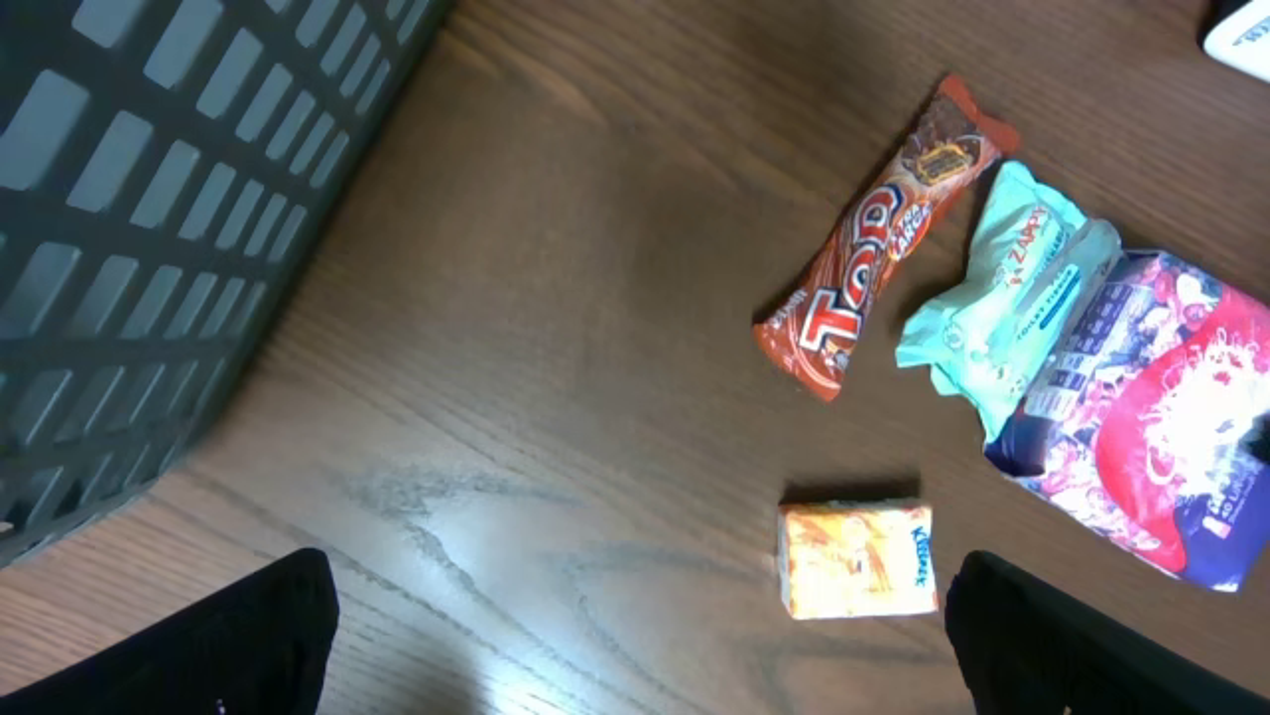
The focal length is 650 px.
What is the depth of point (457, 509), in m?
0.324
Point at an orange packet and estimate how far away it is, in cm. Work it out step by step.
Position in the image: (959, 140)
Edge pixels: (788, 370), (983, 115)
Span in pixels = √((983 − 788)² + (370 − 115)²) = 321 px
Actual span ≈ 16.8 cm
Depth = focal length × actual span ÷ span in pixels = 650 × 16.8 ÷ 321 = 34.0 cm
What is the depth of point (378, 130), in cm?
32.3
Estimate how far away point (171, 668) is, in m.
0.067
